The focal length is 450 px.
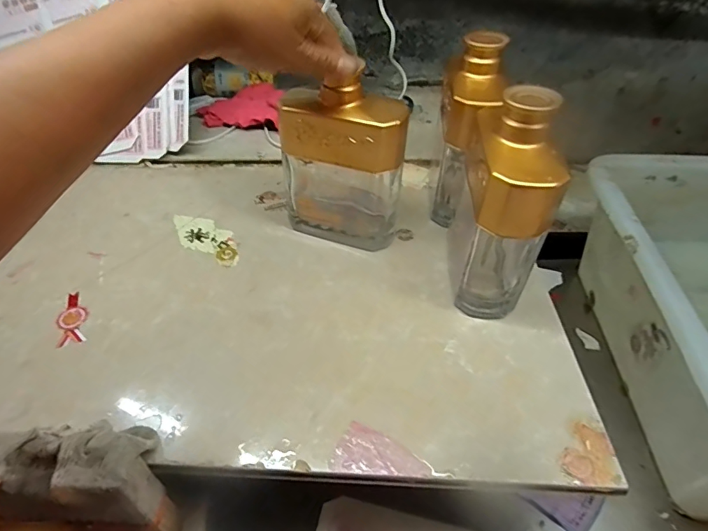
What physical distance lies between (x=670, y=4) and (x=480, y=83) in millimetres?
417

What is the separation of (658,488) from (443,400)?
0.763 feet

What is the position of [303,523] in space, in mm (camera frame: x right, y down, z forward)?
(-46, 230, 394)

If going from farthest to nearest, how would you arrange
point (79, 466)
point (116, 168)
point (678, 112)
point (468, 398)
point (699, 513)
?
1. point (678, 112)
2. point (116, 168)
3. point (699, 513)
4. point (468, 398)
5. point (79, 466)

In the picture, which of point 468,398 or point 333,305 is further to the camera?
point 333,305

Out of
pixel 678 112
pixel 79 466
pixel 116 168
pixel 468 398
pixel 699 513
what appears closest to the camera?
pixel 79 466

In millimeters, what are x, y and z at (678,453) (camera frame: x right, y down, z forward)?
(266, 156, 398)

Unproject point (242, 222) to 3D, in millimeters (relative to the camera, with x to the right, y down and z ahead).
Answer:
(-124, -47, 480)

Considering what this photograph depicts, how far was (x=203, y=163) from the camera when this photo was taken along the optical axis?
559mm

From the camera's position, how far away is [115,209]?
1.627 ft

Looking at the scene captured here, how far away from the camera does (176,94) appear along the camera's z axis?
1.758 ft

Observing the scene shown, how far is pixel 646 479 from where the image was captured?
422mm

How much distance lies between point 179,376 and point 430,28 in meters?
0.583

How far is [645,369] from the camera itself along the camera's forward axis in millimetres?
433

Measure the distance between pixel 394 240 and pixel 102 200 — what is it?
352 mm

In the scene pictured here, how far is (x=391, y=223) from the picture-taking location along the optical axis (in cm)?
44.2

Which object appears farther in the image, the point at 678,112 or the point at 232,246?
the point at 678,112

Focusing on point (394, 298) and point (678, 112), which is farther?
point (678, 112)

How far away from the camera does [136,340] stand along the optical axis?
0.365 metres

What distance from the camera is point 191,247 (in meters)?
0.448

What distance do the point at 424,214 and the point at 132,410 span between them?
336 mm

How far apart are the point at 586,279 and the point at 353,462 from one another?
412mm

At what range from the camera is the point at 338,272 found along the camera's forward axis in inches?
16.88
